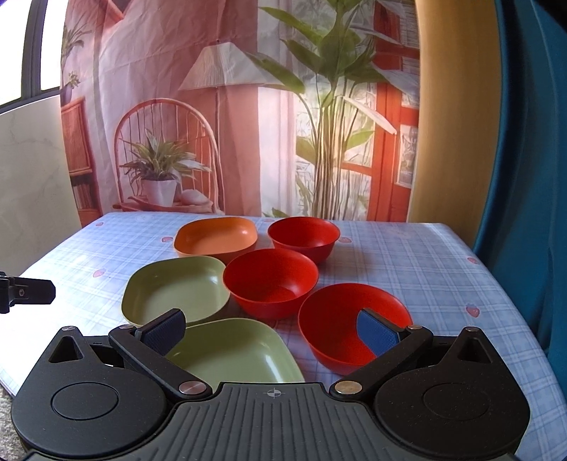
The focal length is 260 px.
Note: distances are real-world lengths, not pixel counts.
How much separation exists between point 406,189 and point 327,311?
450 mm

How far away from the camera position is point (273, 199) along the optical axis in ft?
2.31

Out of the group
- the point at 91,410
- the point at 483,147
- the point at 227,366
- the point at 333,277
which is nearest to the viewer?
the point at 91,410

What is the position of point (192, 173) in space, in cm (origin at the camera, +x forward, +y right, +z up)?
(71.6, -23.3, 21.2)

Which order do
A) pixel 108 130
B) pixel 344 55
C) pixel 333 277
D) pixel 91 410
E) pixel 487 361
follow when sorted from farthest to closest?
1. pixel 108 130
2. pixel 344 55
3. pixel 333 277
4. pixel 487 361
5. pixel 91 410

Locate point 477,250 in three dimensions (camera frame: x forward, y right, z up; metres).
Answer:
(0.597, 0.584, -0.008)

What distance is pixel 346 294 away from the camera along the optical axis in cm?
29.9

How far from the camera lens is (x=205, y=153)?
67.8 cm

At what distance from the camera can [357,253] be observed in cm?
46.0

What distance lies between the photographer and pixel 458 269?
1.292 ft

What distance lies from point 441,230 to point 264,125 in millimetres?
502

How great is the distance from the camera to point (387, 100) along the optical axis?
0.51m

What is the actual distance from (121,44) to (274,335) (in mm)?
924

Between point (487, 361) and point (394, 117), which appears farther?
point (394, 117)

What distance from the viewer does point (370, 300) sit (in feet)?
0.96

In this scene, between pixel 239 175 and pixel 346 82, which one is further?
pixel 239 175

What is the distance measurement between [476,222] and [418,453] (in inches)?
32.76

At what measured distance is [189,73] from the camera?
570mm

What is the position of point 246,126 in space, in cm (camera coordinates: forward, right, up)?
(61.9, -7.1, 30.8)

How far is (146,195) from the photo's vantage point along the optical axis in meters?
0.79

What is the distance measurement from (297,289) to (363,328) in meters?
0.25

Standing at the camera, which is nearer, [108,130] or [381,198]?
[381,198]

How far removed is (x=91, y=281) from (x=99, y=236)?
194mm
